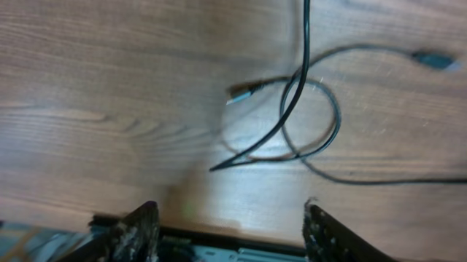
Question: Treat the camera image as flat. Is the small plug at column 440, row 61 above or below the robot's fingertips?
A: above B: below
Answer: A

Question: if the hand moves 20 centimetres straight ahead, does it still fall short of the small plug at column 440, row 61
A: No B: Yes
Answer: A

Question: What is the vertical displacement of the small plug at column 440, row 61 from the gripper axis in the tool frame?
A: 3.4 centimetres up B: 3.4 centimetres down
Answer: A

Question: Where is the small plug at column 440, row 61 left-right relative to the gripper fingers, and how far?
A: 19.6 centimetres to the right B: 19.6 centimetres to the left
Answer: A

